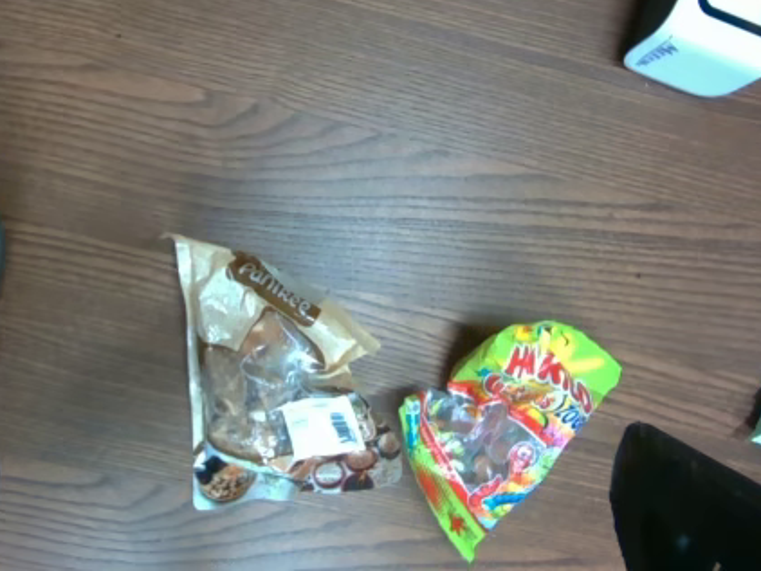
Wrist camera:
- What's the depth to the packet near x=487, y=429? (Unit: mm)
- 401 millimeters
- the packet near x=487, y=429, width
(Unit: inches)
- 3.6 inches
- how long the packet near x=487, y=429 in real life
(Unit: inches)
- 6.1 inches
